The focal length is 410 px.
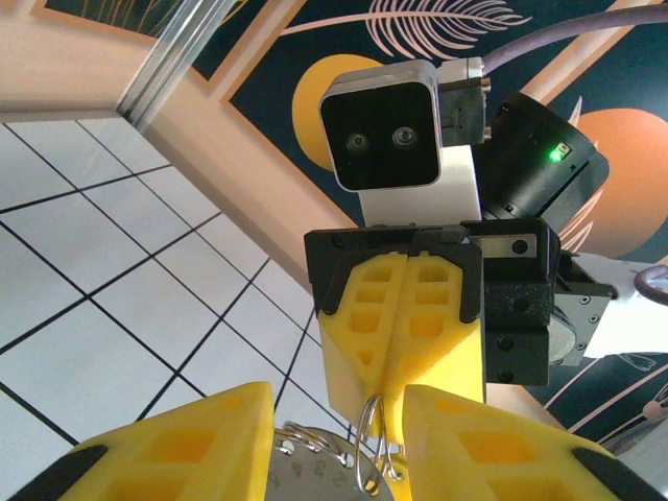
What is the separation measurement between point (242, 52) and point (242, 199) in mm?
229

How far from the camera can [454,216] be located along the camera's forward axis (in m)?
0.18

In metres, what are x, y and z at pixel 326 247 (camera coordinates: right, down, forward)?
(-0.003, -0.002, 0.182)

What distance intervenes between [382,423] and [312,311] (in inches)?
20.35

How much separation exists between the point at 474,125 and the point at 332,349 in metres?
0.10

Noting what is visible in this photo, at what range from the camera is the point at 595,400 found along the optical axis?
2.423 feet

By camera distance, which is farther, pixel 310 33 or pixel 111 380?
pixel 310 33

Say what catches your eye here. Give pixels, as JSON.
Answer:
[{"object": "flat silvery round disc", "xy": [305, 475]}]

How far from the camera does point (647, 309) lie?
261 mm

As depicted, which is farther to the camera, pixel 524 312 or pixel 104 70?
pixel 104 70

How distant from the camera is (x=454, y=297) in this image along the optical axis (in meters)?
0.13

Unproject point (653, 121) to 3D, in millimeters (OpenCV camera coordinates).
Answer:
(455, -185, 578)

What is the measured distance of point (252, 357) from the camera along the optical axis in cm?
44.9

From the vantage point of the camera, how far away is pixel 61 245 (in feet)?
1.20

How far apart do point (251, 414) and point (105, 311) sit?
333 millimetres

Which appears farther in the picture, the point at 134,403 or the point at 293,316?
the point at 293,316

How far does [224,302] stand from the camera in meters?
0.48

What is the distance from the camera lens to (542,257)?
166 mm
